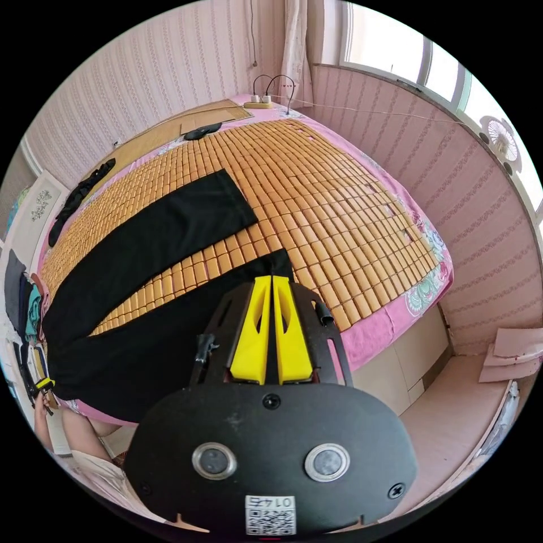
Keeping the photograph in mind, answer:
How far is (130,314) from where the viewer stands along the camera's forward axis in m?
0.228

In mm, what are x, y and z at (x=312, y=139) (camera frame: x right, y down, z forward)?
(148, -471, 414)

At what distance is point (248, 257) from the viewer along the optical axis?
0.257 m

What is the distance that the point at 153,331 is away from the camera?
213 millimetres

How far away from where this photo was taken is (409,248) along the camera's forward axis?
261 mm

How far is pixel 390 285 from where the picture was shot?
235 millimetres

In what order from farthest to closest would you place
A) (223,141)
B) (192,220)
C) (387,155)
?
(387,155)
(223,141)
(192,220)

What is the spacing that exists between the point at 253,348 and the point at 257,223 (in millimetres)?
252

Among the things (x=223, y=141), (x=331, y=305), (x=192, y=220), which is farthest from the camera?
(x=223, y=141)

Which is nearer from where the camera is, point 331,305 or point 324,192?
point 331,305

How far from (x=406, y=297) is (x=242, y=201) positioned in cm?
37.2

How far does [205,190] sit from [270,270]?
0.832ft

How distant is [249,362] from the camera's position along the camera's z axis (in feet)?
0.204

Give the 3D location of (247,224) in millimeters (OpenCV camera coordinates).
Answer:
(-39, -95, 277)

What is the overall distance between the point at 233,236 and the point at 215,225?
4.6 centimetres

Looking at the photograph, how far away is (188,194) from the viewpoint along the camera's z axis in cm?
32.2

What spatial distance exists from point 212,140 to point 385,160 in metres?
0.987

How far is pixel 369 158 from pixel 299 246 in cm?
44.7

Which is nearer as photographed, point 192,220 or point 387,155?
point 192,220

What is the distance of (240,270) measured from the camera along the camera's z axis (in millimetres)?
249

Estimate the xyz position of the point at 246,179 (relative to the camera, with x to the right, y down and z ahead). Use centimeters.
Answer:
(-5.3, -22.9, 33.3)

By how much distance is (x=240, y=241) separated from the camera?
27.0 cm
